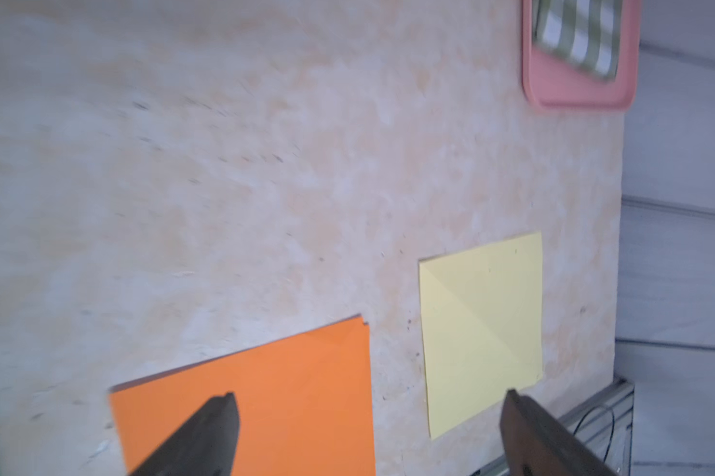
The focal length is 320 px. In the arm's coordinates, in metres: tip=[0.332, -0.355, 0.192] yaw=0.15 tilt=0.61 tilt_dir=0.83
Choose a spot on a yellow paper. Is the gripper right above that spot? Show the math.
Yellow paper: at (479, 286)
Going straight down, the gripper lands at: (250, 269)
Offset right in the image ≈ 0.244 m
Offset up in the image ≈ -0.046 m
Image right, in the arm's axes = (cos(yaw), sin(yaw)) = (cos(0.15), sin(0.15)) = (0.989, 0.149)
Image up, in the arm's axes = (-sin(yaw), cos(yaw)) = (-0.149, 0.989)
Move = offset right × image right + offset up × image up = 0.244 × (0.989, 0.149) + (-0.046) × (-0.149, 0.989) = (0.248, -0.009) m
Goal = tip + move = (0.332, -0.355) + (0.248, -0.009) = (0.580, -0.364) m
Distance to move = √(0.248² + (-0.009)²) = 0.248 m
Lined up (within 0.02 m)? 0.248 ≥ 0.02, so no
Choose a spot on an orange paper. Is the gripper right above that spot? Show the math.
Orange paper: at (299, 382)
Going straight down, the gripper lands at: (250, 269)
Offset right in the image ≈ 0.036 m
Offset up in the image ≈ -0.095 m
Image right, in the arm's axes = (cos(yaw), sin(yaw)) = (cos(0.15), sin(0.15)) = (0.989, 0.149)
Image up, in the arm's axes = (-sin(yaw), cos(yaw)) = (-0.149, 0.989)
Move = offset right × image right + offset up × image up = 0.036 × (0.989, 0.149) + (-0.095) × (-0.149, 0.989) = (0.050, -0.089) m
Goal = tip + move = (0.332, -0.355) + (0.050, -0.089) = (0.382, -0.444) m
Distance to move = √(0.050² + (-0.089)²) = 0.102 m
Lined up (within 0.02 m)? 0.102 ≥ 0.02, so no
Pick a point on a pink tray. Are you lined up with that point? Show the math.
Pink tray: at (556, 85)
Going straight down, the gripper lands at: (250, 269)
Offset right in the image ≈ 0.347 m
Offset up in the image ≈ 0.167 m
Image right, in the arm's axes = (cos(yaw), sin(yaw)) = (cos(0.15), sin(0.15)) = (0.989, 0.149)
Image up, in the arm's axes = (-sin(yaw), cos(yaw)) = (-0.149, 0.989)
Move = offset right × image right + offset up × image up = 0.347 × (0.989, 0.149) + 0.167 × (-0.149, 0.989) = (0.318, 0.217) m
Goal = tip + move = (0.332, -0.355) + (0.318, 0.217) = (0.650, -0.138) m
Distance to move = √(0.318² + 0.217²) = 0.385 m
Lined up (within 0.02 m)? 0.385 ≥ 0.02, so no
